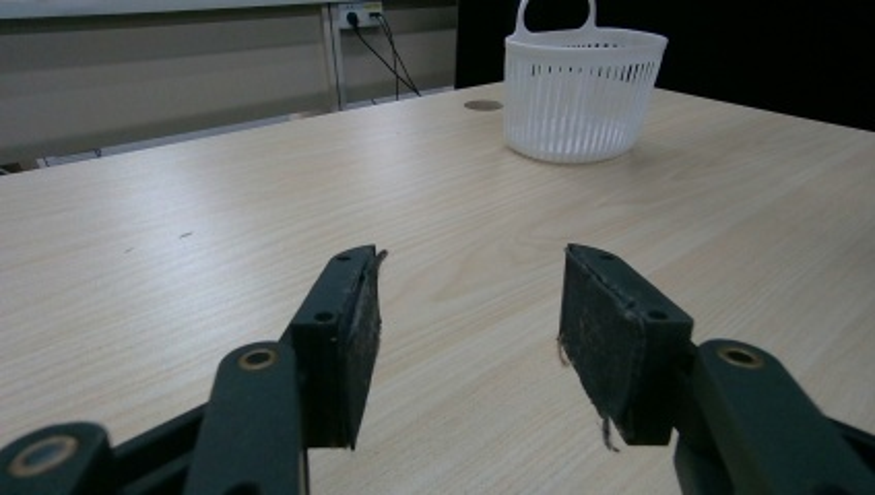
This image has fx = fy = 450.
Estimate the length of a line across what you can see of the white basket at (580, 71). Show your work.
Real size ≈ 12.2 cm
Edges: (507, 79), (654, 83)
Size in pixels = √((654 − 507)² + (83 − 79)²) = 147 px
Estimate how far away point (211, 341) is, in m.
0.210
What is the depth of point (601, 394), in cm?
8.5
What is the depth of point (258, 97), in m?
1.528
